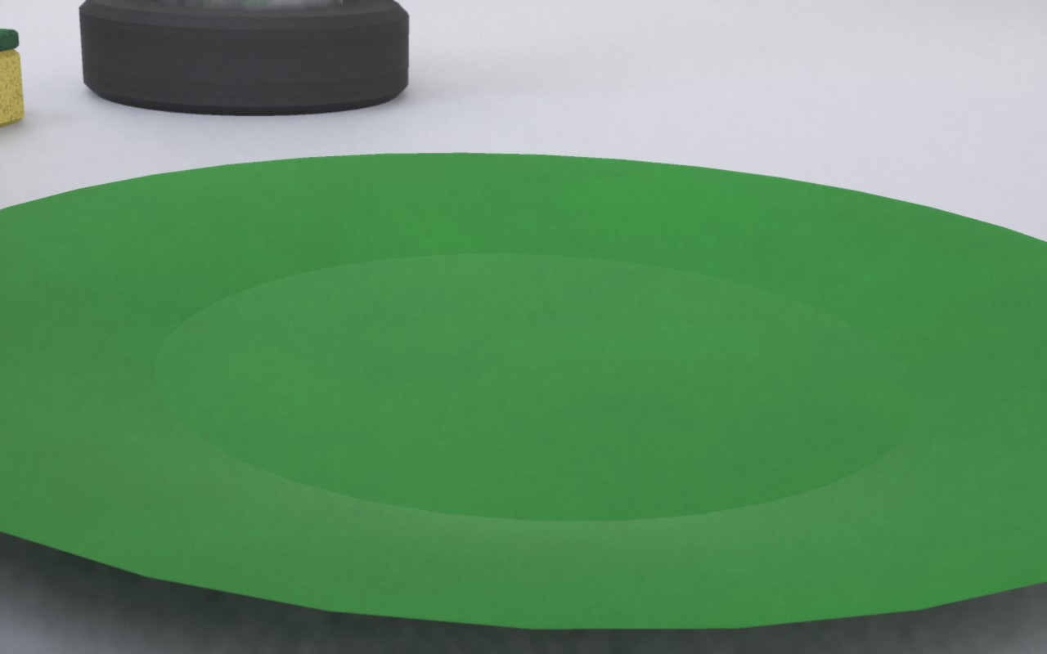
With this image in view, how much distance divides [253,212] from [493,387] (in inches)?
4.06

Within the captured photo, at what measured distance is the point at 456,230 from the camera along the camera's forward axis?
328 millimetres

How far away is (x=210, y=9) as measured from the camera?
1.654 ft

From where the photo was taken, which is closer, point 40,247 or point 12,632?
point 12,632

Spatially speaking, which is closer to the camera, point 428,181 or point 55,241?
point 55,241

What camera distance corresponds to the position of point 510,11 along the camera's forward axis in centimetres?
87.8

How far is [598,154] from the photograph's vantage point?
456mm

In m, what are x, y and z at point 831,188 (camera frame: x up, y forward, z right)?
(0.034, 0.340, 0.075)

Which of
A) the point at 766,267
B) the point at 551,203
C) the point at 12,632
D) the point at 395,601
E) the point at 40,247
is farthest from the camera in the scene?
the point at 551,203

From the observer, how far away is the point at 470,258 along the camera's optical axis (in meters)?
0.32

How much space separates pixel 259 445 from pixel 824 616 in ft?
0.33

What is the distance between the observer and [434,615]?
141mm

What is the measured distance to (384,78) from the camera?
0.52 meters

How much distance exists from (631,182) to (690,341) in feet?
0.30

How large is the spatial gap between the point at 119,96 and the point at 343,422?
319 millimetres

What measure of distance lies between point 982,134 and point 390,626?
0.41 meters

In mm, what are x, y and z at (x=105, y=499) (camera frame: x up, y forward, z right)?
(-21, 171, -51)

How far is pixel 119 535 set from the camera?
15.8 centimetres

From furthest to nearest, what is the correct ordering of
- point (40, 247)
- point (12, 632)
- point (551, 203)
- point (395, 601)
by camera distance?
point (551, 203)
point (40, 247)
point (12, 632)
point (395, 601)

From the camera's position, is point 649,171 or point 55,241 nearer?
point 55,241

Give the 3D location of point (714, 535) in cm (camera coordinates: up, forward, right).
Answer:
(-2.7, 17.8, 2.4)

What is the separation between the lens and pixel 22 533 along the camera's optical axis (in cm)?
15.5

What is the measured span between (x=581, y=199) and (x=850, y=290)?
0.254ft
